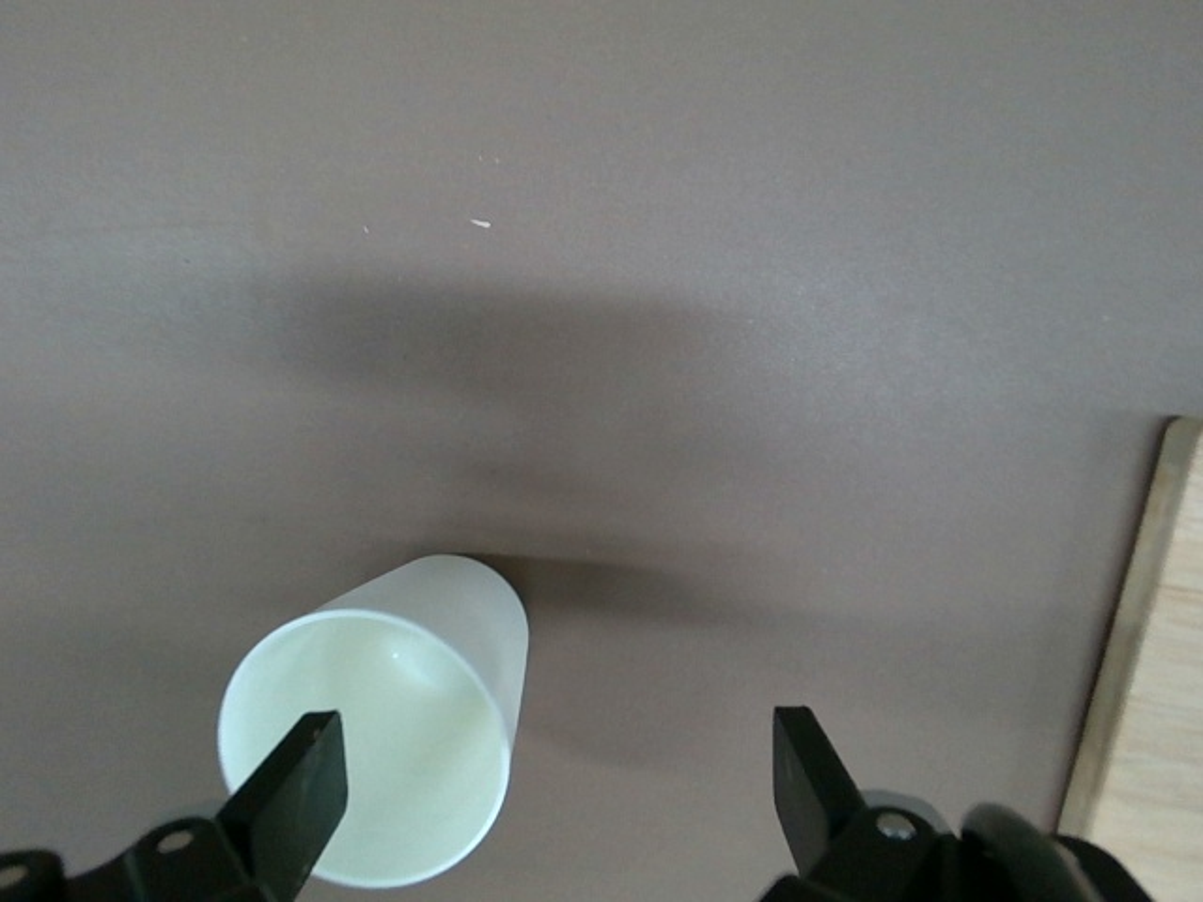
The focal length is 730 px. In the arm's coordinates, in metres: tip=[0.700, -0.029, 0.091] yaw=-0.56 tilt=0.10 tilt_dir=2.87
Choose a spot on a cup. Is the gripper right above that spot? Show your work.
Cup: pixel (416, 656)
Where the gripper would land: (597, 588)
Offset right in the picture ≈ -0.066 m
Offset up in the picture ≈ -0.027 m
Picture right, in the arm's axes = (cos(yaw), sin(yaw)) = (cos(-0.56), sin(-0.56)) = (0.847, -0.531)
Picture up, in the arm's axes = (-sin(yaw), cos(yaw)) = (0.531, 0.847)
Move = offset right * picture right + offset up * picture up = -0.066 * (0.847, -0.531) + (-0.027) * (0.531, 0.847) = (-0.070, 0.012) m
Goal = tip + move = (0.700, -0.029) + (-0.070, 0.012) = (0.630, -0.017) m
Length of the move = sqrt((-0.070)^2 + 0.012^2) = 0.071 m
Lined up (within 0.02 m)? 0.071 >= 0.02, so no
